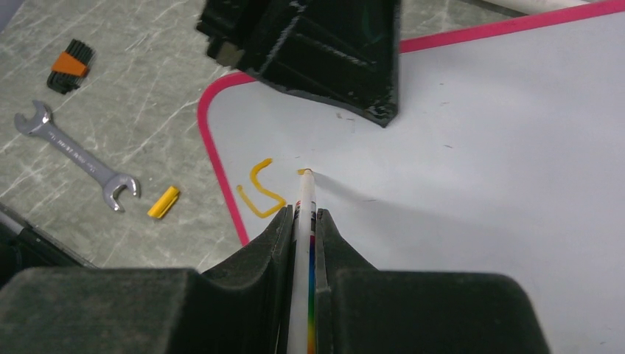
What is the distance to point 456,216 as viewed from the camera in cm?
18.8

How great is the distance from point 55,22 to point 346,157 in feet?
1.762

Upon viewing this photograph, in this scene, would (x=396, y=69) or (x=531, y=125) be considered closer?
(x=396, y=69)

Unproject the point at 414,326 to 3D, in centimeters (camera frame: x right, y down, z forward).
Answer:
(0.9, 1.4, 3.0)

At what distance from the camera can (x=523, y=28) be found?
0.490ft

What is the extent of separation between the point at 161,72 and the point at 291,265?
16.37 inches

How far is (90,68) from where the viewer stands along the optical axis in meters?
0.435

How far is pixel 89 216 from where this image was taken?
1.258 feet

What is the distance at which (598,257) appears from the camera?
192 millimetres

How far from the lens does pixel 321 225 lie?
11.3 cm

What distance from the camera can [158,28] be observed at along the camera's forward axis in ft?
1.430

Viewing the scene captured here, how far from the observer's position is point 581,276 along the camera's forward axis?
196mm

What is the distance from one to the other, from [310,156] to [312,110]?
0.026 metres

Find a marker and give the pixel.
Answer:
[304, 193]

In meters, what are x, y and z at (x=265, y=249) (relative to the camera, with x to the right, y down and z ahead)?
(-0.015, 0.021, 0.091)

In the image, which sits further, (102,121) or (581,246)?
(102,121)

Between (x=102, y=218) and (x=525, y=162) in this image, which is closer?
(x=525, y=162)

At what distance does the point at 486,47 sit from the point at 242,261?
150 mm
